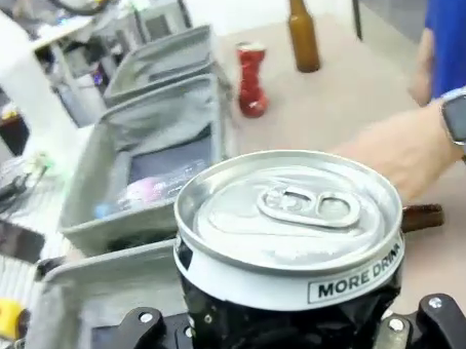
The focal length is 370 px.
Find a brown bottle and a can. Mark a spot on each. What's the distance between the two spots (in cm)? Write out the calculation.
Brown bottle: pixel (301, 23), depth ≈ 66.7 cm
Can: pixel (289, 246), depth ≈ 8.6 cm
Difference across the image ≈ 33.0 cm
Depth difference = 66.7 - 8.6 = 58.1 cm
Total distance = sqrt(difference across the image^2 + depth difference^2) = sqrt(33.0^2 + 58.1^2) = 66.8 cm
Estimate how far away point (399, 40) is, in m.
2.55
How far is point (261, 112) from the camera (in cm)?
64.7
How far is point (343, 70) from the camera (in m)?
0.72
